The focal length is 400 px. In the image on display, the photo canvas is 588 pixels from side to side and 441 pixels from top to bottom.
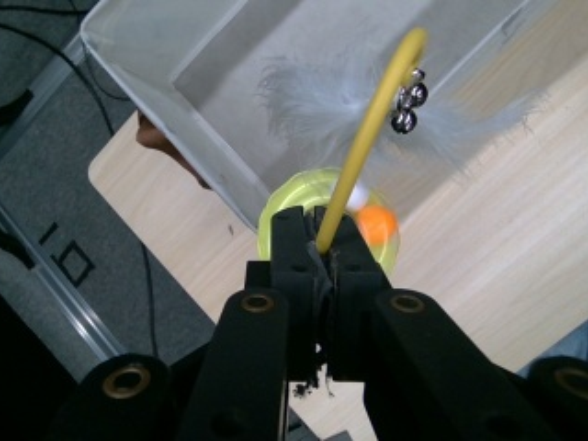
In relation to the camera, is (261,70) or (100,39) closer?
(100,39)

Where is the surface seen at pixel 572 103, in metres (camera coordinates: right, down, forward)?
(0.325, -0.136, 0.480)

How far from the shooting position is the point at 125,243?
4.083ft

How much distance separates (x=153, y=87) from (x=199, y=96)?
80 millimetres

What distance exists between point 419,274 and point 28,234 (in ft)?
4.303

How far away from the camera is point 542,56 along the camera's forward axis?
0.481m

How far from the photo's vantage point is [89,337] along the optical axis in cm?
128.7

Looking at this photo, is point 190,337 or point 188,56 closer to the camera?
point 188,56

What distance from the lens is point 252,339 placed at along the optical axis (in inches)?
2.55

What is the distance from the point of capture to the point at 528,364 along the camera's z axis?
1.664ft

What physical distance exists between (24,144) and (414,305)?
153.2 cm

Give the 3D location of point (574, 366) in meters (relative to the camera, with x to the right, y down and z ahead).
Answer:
(0.042, 0.022, 0.062)

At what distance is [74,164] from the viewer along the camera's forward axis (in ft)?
4.103

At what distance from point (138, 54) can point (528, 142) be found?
0.469 metres

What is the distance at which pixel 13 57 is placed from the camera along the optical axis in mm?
1257

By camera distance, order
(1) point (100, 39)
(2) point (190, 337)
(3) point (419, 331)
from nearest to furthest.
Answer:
(3) point (419, 331)
(1) point (100, 39)
(2) point (190, 337)

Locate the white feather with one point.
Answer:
(316,105)

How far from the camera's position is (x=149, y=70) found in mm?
478
